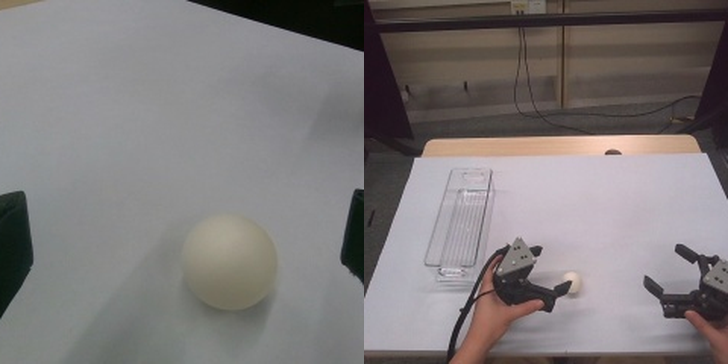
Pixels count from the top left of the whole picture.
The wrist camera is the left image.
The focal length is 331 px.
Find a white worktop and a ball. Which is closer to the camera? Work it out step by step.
White worktop: pixel (60, 106), depth ~ 25.3 cm
Ball: pixel (228, 260), depth ~ 13.1 cm
Compare the depths: 13.1 < 25.3
Answer: ball
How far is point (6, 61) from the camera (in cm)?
29.7
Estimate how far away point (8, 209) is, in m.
0.074
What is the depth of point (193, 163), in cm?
22.2
